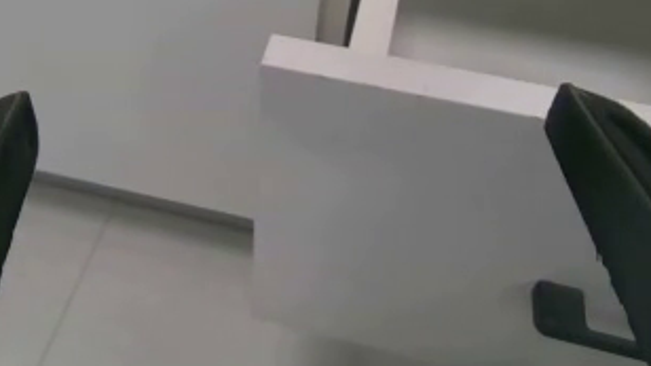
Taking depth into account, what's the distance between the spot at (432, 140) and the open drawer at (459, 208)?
It's about 4.0 centimetres.
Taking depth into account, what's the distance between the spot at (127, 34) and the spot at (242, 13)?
It's about 9.4 centimetres.
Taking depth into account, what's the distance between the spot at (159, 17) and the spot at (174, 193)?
It's about 21.1 centimetres.
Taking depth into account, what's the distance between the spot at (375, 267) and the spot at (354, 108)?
It's about 10.0 centimetres.
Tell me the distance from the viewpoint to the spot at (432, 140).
Around 26.2 centimetres.
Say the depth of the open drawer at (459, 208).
About 28.8 centimetres.
